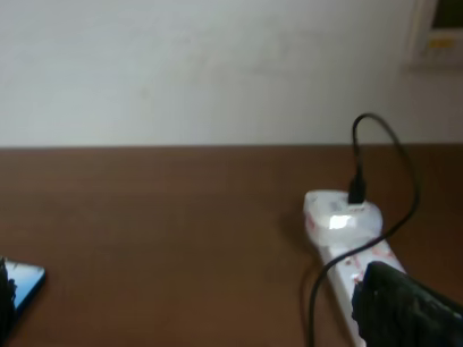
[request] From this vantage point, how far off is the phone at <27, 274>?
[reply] ~36.9cm
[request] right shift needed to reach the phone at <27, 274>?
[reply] no
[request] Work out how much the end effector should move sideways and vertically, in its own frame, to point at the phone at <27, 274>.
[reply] 16.2cm left, 20.4cm down
